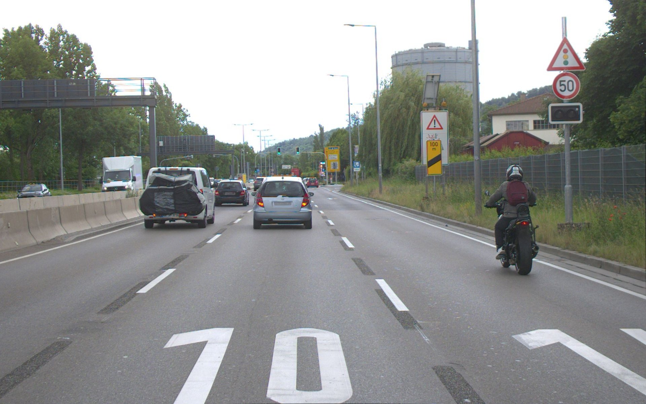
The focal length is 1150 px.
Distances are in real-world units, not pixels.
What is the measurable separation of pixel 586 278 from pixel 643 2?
25946mm

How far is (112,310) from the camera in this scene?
42.6 feet

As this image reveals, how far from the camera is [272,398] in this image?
807 cm

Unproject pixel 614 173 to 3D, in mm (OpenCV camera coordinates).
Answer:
(8493, -698, 33348)

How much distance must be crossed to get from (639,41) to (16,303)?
118ft

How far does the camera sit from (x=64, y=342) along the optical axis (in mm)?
10562

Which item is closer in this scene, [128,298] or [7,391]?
[7,391]

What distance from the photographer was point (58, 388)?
8.29 m

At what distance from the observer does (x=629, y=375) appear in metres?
8.91

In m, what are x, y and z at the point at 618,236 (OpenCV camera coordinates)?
(5.50, 0.71, 21.31)

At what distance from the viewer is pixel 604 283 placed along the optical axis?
1657cm

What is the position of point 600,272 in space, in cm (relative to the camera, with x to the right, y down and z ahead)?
(447, 118, 1845)

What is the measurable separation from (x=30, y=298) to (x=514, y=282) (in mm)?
6870

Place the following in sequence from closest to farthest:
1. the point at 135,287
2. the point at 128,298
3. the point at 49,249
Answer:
the point at 128,298, the point at 135,287, the point at 49,249

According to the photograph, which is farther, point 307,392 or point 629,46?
point 629,46

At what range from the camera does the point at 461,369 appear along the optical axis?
30.2 feet

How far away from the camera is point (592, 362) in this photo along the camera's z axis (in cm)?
960

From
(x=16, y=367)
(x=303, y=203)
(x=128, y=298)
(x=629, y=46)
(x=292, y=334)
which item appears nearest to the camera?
(x=16, y=367)

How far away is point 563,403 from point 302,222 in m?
25.9

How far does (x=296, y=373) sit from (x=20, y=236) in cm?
1679

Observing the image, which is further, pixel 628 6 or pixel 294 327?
pixel 628 6

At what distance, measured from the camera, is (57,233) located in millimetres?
27636

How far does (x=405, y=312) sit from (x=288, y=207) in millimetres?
20350
